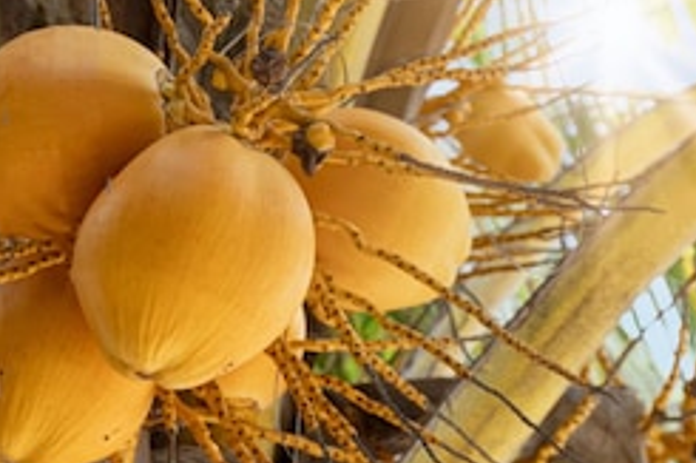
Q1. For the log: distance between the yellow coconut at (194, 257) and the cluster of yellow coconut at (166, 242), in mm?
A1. I get 24mm.

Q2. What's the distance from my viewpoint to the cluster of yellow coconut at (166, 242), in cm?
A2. I'd estimate 216.3cm.

